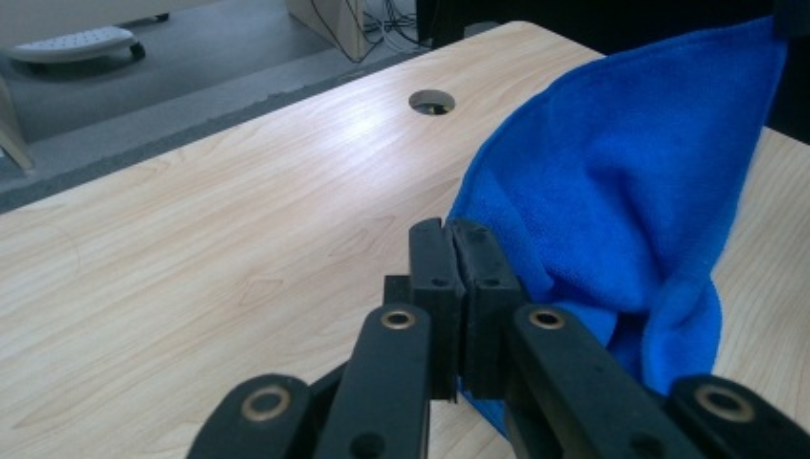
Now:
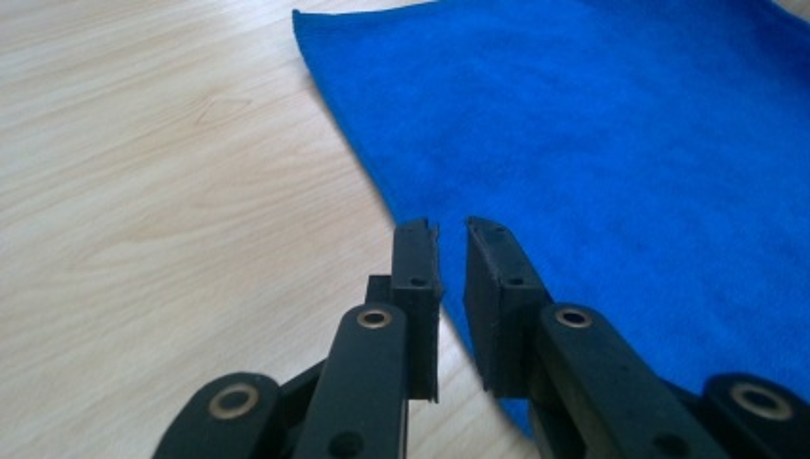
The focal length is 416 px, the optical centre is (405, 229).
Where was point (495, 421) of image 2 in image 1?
out of view
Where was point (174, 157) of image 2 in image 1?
[222, 340]
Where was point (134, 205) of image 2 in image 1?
[191, 388]
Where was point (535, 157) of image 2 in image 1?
hidden
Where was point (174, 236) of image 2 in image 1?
hidden
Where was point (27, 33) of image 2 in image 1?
[109, 218]
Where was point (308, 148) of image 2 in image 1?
[329, 328]
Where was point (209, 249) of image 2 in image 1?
hidden
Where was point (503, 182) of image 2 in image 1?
hidden
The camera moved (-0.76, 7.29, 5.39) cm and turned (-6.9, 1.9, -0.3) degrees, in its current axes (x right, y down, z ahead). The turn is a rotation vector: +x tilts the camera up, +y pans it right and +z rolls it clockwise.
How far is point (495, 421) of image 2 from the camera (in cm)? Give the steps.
Same point in image 1: out of view, so can't triangulate
Estimated depth ≈ 14.8 cm
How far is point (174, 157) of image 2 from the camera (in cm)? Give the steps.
Same point in image 1: (222, 340)
Lens distortion: small
Corrected for the turn = (222, 340) rotated by (6.9, -1.9, 0.3) degrees = (210, 288)
Shift in y = 288 - 157 = 131 px
Pixels from centre = 288 - 229 = 59 px
Depth = (focal length × move down - pixels from centre × move ahead) / shift = (416 × 7.29 - 59 × 5.39) / 131 = (3032.64 - 318.01) / 131 = 2714.63 / 131 = 20.7 cm
